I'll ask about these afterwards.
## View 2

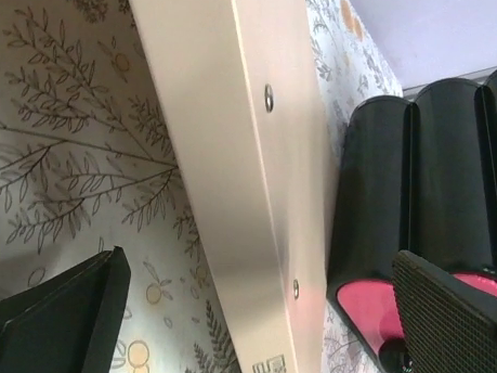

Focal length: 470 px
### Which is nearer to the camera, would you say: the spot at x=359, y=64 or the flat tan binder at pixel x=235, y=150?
the flat tan binder at pixel x=235, y=150

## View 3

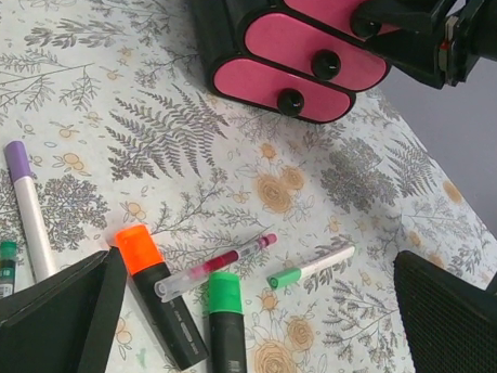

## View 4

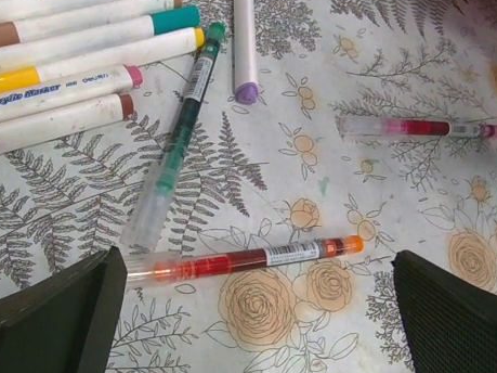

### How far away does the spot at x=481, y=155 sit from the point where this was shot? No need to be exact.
around 324 mm

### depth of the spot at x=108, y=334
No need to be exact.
around 134 mm

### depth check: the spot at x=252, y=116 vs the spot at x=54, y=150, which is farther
the spot at x=252, y=116

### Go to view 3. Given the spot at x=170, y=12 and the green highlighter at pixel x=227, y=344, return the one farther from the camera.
the spot at x=170, y=12

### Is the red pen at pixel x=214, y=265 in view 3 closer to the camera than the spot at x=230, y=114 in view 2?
no

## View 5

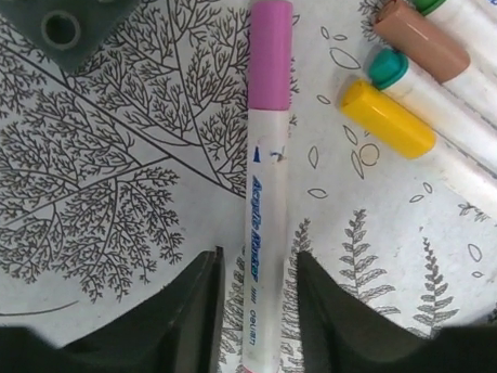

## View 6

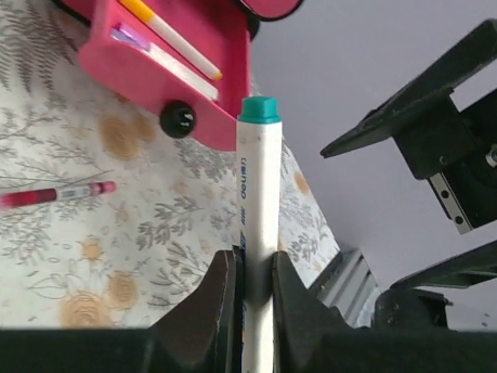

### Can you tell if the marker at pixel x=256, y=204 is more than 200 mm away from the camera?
no

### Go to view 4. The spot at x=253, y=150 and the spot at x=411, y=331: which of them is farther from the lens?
the spot at x=253, y=150

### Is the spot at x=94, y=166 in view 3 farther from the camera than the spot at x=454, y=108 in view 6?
yes

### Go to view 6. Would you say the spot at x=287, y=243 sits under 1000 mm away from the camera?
yes

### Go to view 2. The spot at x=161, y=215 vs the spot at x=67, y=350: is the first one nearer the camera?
no

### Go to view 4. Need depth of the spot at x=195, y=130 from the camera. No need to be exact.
around 246 mm

